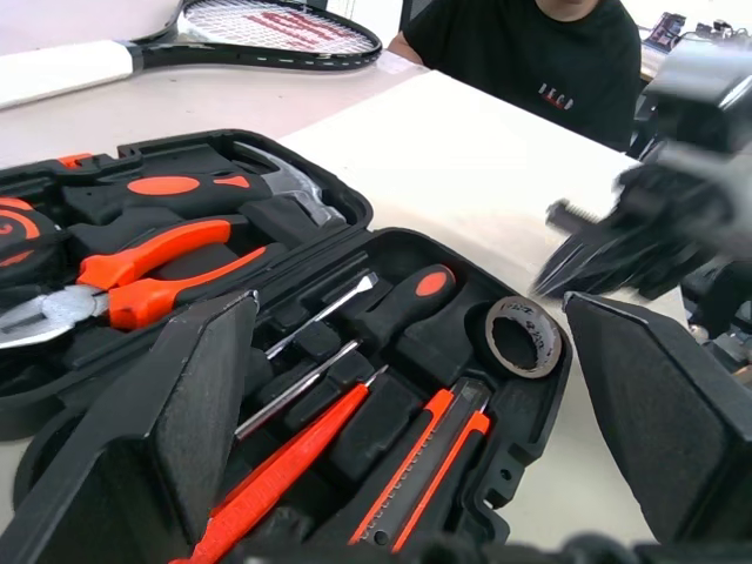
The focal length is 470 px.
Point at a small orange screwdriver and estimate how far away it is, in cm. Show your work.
Position in the image: (277, 477)
Edge pixels: (261, 464), (287, 489)
Apparent size = sqrt((287 - 261)^2 + (489 - 464)^2) = 36 px
Real size: about 1.3 cm
Distance from the camera = focal length * real size / apparent size = 470 * 1.3 / 36 = 17.0 cm
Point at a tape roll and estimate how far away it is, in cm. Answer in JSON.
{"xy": [524, 336], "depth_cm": 26.4}
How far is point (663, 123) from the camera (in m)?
0.232
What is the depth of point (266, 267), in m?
0.239
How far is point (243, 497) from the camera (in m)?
0.158
